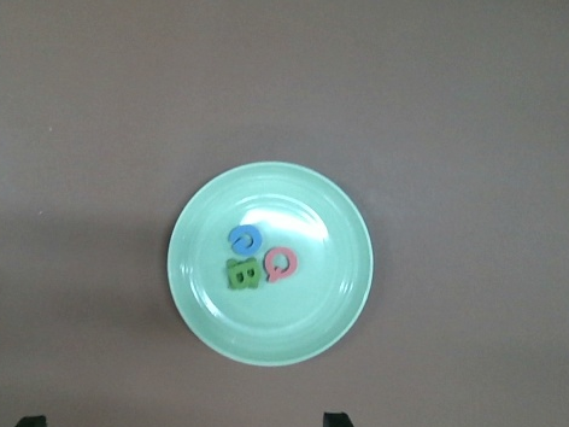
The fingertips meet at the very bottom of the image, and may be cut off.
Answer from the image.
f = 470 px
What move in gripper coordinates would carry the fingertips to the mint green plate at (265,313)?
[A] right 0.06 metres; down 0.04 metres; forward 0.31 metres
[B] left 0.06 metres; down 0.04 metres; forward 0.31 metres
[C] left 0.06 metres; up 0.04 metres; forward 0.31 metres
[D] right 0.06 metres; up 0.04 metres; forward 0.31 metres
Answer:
[A] right 0.06 metres; down 0.04 metres; forward 0.31 metres
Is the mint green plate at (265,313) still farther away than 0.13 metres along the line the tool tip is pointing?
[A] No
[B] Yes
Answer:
[B] Yes
